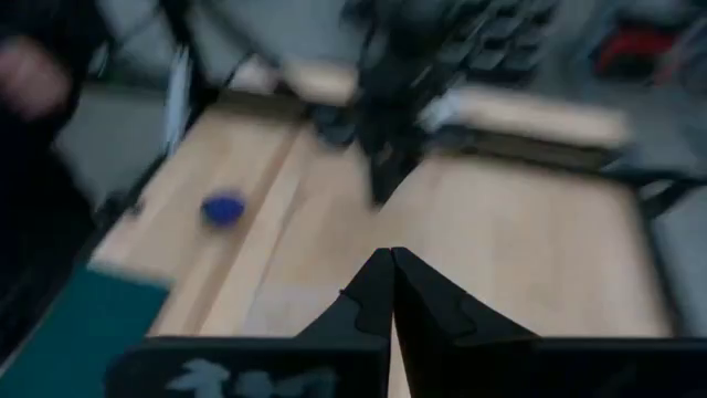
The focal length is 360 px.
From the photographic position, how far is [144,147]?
586 millimetres

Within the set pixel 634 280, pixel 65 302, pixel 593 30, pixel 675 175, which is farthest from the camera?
pixel 593 30

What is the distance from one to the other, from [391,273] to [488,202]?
1.578 feet

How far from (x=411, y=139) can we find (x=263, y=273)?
0.817 ft

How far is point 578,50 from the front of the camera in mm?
2201

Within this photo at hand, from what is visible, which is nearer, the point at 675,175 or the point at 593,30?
the point at 675,175

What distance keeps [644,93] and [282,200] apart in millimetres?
2364

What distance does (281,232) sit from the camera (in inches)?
19.32

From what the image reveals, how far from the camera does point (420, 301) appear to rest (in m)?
0.071

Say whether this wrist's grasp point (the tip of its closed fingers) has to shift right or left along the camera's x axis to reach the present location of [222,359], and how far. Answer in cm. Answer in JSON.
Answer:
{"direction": "left", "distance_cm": 2.3}

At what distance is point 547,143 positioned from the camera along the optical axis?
23.06 inches

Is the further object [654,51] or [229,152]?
[654,51]

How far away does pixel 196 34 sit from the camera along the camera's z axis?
1.783ft

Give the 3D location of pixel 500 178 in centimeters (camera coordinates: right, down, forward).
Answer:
(22.8, -3.3, 55.5)

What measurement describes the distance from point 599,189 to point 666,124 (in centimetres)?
182.8

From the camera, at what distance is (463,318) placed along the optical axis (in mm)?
63

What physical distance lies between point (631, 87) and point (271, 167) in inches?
92.28

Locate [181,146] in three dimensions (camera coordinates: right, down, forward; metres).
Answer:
(-0.284, -0.088, 0.582)

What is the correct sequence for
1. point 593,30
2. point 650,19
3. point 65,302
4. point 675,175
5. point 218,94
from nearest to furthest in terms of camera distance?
point 65,302
point 675,175
point 218,94
point 650,19
point 593,30

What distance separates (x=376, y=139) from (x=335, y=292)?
0.194 meters

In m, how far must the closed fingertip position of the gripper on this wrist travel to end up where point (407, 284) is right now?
0.028

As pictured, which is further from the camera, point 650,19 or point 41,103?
point 650,19

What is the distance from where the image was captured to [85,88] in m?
0.658

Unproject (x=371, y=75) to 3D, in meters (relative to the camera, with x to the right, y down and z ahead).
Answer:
(0.017, -0.126, 0.362)

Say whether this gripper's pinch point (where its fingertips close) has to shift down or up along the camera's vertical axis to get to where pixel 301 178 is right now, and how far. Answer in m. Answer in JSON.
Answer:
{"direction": "up", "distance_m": 0.051}

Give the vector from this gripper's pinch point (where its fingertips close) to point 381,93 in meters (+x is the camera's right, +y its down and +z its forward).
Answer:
(0.016, -0.123, 0.240)

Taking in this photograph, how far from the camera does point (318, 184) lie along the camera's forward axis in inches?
21.36
